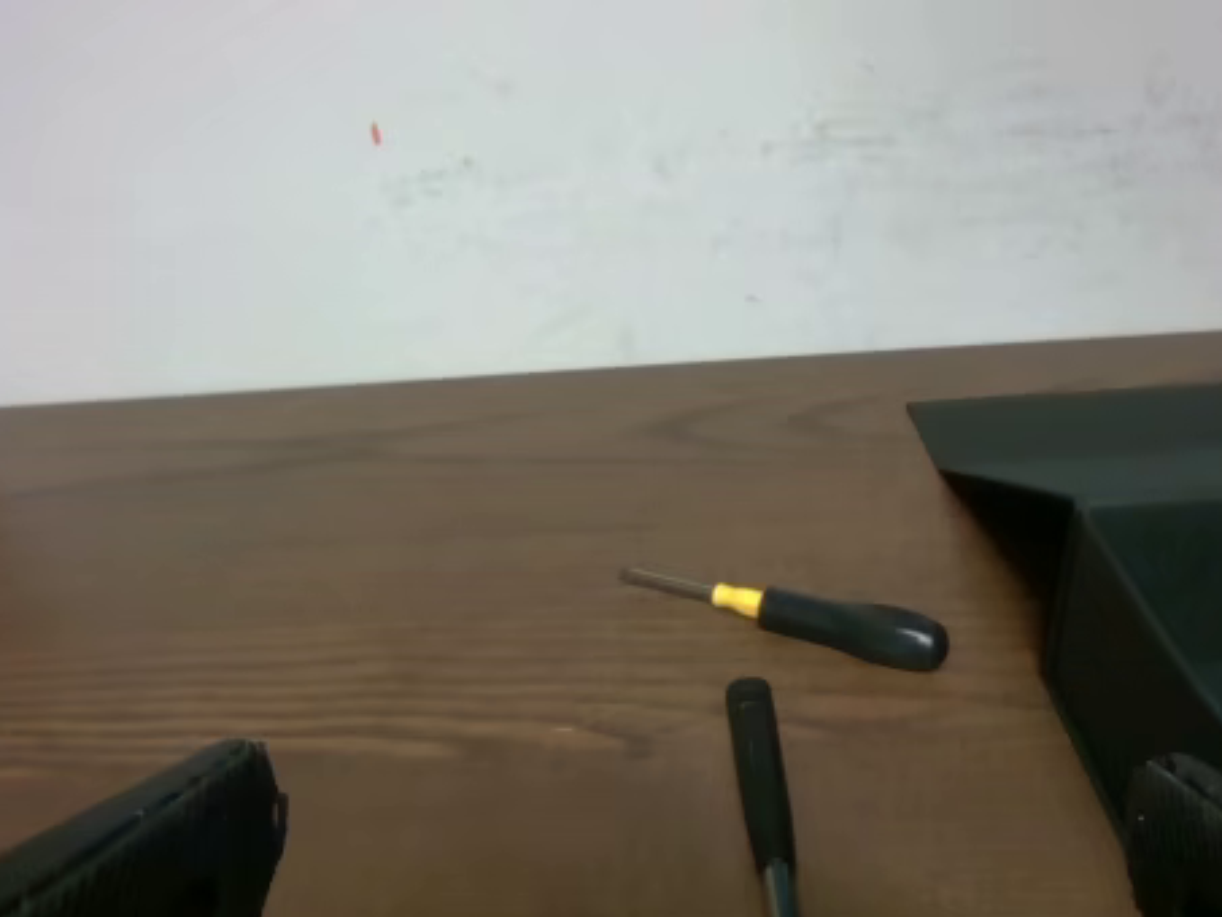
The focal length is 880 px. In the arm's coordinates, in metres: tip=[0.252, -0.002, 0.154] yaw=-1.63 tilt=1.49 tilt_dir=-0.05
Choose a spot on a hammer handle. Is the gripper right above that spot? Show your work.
Hammer handle: pixel (762, 786)
Where the gripper would land: below the image
Gap right in the image ≈ 0.008 m
Gap up in the image ≈ 0.137 m
Image right, in the arm's axes = (cos(yaw), sin(yaw)) = (cos(-1.63), sin(-1.63)) = (-0.059, -0.998)
Image up, in the arm's axes = (-sin(yaw), cos(yaw)) = (0.998, -0.059)
Move = gap right × image right + gap up × image up = 0.008 × (-0.059, -0.998) + 0.137 × (0.998, -0.059) = (0.136, -0.016) m
Goal = tip + move = (0.252, -0.002) + (0.136, -0.016) = (0.388, -0.018) m
Distance to move = √(0.136² + (-0.016)²) = 0.137 m
Lined up (within 0.02 m)? 0.137 ≥ 0.02, so no
